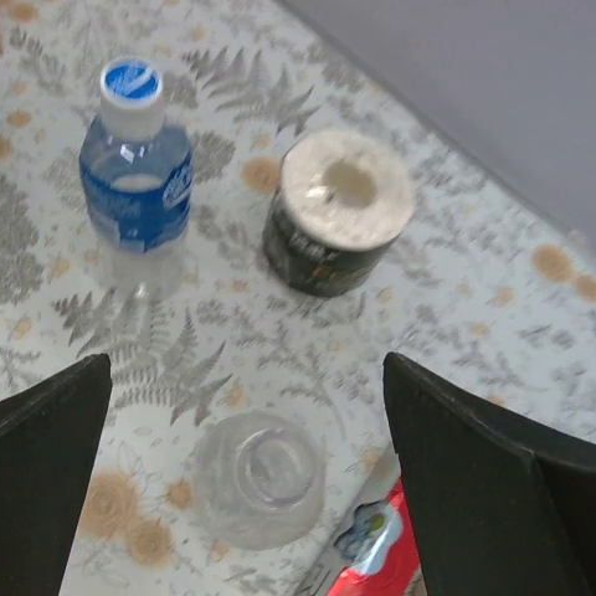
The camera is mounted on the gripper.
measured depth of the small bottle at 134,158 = 25 centimetres
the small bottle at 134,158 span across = 6 centimetres
